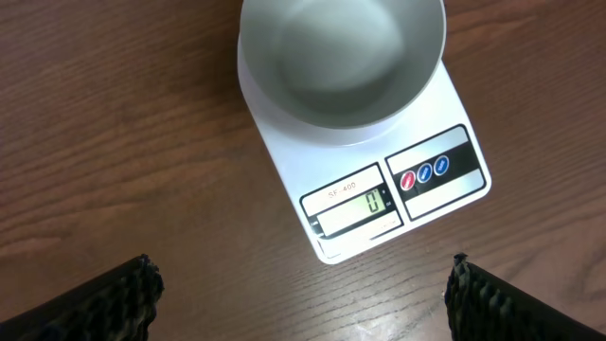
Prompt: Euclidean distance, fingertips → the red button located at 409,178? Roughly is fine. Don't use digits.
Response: Seventeen centimetres

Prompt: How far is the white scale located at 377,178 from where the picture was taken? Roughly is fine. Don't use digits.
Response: Twenty-four centimetres

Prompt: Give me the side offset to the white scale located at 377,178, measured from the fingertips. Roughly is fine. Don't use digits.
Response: Right six centimetres

